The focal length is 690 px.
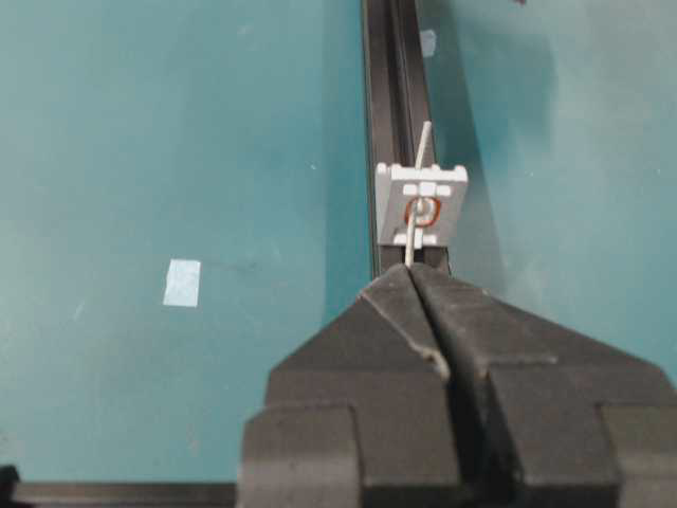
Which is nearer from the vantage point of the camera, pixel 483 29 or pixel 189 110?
pixel 189 110

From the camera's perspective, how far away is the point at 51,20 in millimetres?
304

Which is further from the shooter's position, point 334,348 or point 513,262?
point 513,262

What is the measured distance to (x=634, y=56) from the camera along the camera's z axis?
313 millimetres

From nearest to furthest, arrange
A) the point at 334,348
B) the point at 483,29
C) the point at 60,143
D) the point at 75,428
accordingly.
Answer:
the point at 334,348
the point at 75,428
the point at 60,143
the point at 483,29

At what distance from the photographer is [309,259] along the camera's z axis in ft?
0.77

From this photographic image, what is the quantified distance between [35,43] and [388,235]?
0.648 ft

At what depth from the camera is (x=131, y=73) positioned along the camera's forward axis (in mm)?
285

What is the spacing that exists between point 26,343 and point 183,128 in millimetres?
103

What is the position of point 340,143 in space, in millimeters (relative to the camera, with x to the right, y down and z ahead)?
(2, -47, 268)

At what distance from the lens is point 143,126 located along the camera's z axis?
0.877ft

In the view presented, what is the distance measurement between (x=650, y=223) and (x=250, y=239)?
5.75 inches

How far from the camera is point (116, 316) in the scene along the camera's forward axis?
0.21m

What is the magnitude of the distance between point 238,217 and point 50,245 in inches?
2.50

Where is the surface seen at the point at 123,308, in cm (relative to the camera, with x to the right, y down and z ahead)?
(-6.7, 1.4, 21.7)

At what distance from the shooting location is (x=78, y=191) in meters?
0.25

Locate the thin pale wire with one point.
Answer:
(410,246)

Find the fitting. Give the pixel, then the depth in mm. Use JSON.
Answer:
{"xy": [423, 204], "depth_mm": 176}

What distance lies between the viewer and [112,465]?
188 mm
